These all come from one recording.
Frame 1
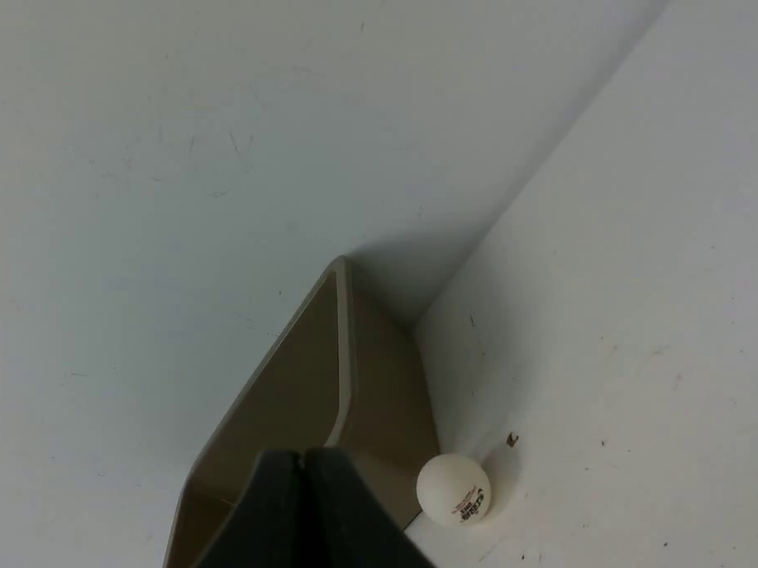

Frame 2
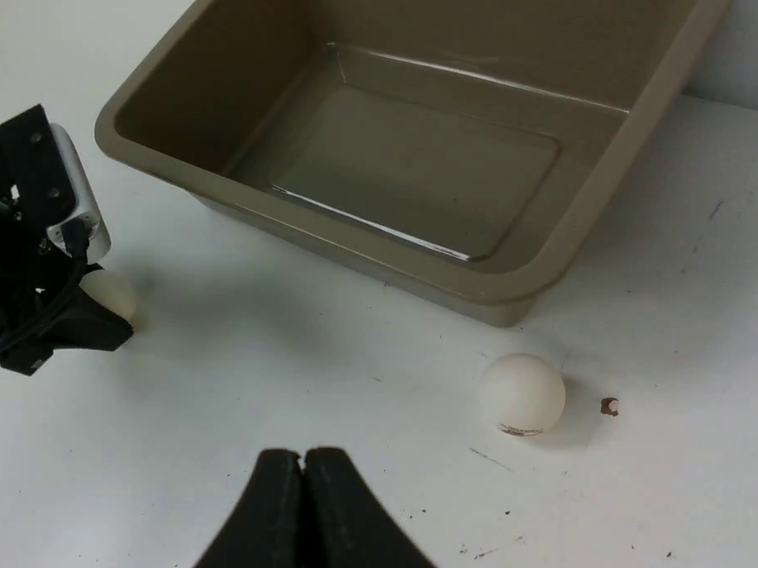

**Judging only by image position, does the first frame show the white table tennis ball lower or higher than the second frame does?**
lower

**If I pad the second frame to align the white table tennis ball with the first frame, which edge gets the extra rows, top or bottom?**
top

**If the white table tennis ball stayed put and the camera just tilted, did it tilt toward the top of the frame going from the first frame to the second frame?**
no

